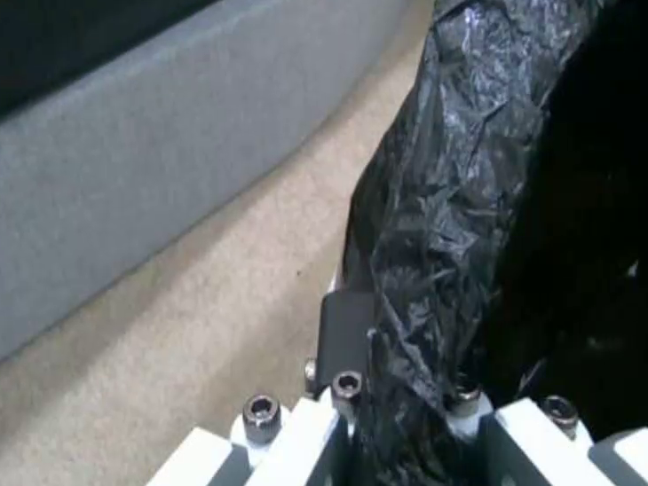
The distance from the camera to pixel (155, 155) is 46.6 centimetres.
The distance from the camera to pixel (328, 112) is 68.6 centimetres.
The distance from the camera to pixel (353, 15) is 67.1 centimetres.
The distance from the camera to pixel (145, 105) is 43.5 centimetres.
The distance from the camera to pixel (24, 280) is 41.6 centimetres.
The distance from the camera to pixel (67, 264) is 44.1 centimetres.
